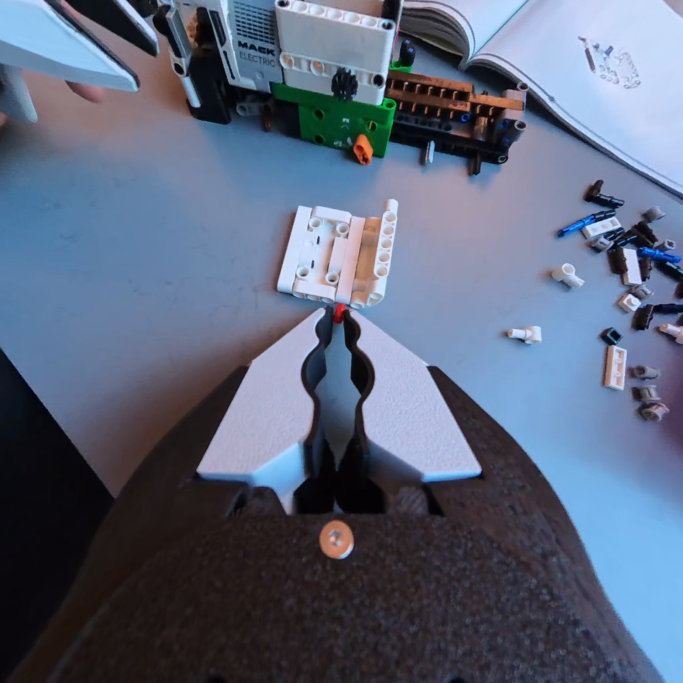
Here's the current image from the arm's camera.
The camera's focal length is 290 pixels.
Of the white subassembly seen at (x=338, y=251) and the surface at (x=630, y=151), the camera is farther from the surface at (x=630, y=151).
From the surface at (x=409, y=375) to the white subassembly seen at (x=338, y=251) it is 10 cm.
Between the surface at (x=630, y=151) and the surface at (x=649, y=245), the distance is 8 cm.
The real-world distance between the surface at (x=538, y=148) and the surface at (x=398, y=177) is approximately 11 cm.
